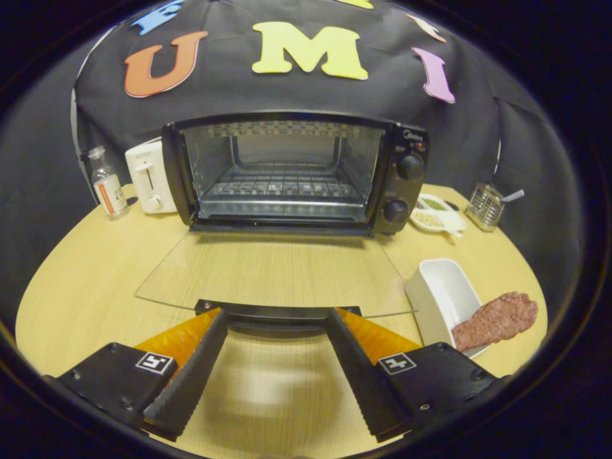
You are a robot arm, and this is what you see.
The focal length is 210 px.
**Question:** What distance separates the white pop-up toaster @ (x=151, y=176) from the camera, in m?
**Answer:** Roughly 0.280 meters.

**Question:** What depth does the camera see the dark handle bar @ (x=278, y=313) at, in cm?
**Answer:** Roughly 15.0 centimeters.

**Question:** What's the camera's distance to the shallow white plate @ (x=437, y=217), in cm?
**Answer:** Roughly 37.9 centimeters.

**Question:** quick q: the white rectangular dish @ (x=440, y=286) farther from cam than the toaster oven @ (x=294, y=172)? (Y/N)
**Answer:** N.

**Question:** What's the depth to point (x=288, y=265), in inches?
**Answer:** Roughly 10.3 inches.

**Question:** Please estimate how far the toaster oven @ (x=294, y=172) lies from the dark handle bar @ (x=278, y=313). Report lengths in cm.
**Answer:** Roughly 36.5 centimeters.

